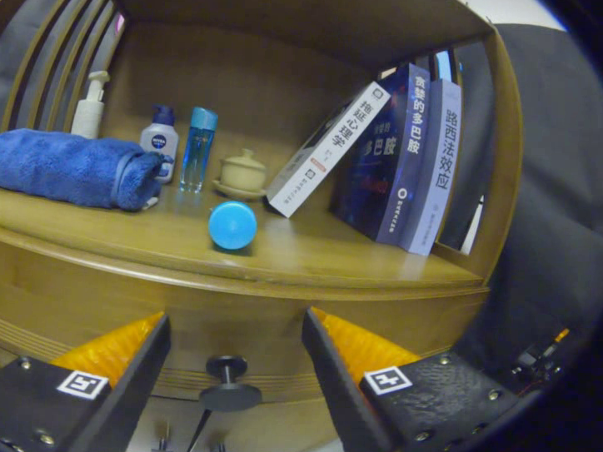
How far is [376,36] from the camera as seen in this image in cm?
33.9

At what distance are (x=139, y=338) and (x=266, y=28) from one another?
1.782 ft

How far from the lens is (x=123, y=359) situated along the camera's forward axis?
0.08 meters

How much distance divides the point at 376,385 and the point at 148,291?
0.388 ft

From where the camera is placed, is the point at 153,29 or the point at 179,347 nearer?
the point at 179,347

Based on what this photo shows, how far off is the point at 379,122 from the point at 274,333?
344 millimetres

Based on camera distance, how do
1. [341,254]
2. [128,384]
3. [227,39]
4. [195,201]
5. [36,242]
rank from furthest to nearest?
[227,39]
[195,201]
[341,254]
[36,242]
[128,384]

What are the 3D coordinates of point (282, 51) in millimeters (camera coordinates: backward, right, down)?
(-422, -13, -382)

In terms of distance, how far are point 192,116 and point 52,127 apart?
206mm

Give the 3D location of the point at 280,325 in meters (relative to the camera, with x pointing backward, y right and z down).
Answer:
(-0.152, -0.010, 0.067)

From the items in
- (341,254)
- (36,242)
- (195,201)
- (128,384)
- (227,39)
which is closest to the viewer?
(128,384)

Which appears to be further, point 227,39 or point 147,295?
point 227,39

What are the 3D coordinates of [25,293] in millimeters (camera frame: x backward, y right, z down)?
(-95, -160, 52)

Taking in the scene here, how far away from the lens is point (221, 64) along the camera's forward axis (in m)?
0.40

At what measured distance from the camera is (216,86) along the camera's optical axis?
405 mm

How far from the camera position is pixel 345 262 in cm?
20.9

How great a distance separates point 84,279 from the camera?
108mm

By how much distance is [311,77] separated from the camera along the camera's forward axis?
0.46 m

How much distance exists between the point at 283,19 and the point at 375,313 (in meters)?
0.49

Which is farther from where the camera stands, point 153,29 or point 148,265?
point 153,29

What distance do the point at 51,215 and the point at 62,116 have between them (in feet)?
0.83

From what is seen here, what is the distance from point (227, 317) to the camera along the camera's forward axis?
0.459ft

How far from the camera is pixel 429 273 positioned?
23.6cm
